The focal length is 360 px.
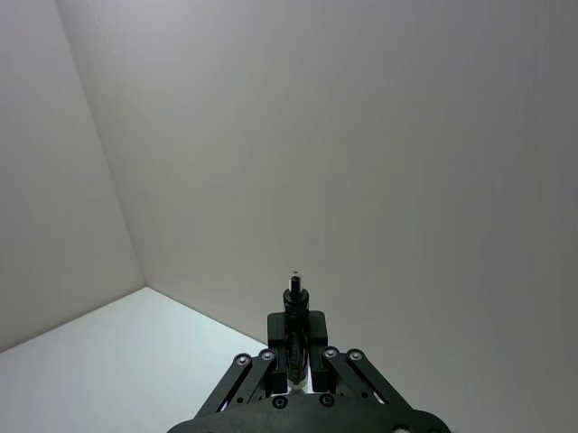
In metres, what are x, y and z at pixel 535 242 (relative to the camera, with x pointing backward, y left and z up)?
(-0.293, -0.206, -0.021)

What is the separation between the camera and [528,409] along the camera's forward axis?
13.57 inches

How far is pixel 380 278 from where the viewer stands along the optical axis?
1.377 feet

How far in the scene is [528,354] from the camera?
1.073ft

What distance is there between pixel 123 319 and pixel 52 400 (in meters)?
0.205

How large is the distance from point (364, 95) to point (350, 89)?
0.017 meters

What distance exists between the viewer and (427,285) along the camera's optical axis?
1.243 feet

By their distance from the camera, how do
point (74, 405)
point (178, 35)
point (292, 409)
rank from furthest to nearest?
1. point (74, 405)
2. point (178, 35)
3. point (292, 409)

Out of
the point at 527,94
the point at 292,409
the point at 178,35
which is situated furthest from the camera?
the point at 178,35

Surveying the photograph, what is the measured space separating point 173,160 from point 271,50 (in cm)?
30.6

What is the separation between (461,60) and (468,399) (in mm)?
350

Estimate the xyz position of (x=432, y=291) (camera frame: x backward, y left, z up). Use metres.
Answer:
(-0.377, -0.155, -0.080)

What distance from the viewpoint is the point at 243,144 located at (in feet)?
1.647

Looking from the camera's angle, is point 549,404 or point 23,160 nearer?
point 549,404

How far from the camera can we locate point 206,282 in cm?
71.2

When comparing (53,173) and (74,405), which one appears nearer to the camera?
(74,405)

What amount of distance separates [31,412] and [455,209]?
722 mm

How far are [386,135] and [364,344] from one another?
0.914 ft

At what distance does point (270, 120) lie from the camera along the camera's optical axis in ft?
1.484

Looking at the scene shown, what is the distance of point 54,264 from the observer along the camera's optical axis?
78.9 cm

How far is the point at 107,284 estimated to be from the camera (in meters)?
0.877

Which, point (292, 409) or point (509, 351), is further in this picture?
point (509, 351)

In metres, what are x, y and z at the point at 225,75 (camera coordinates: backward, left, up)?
(-0.478, 0.083, 0.192)
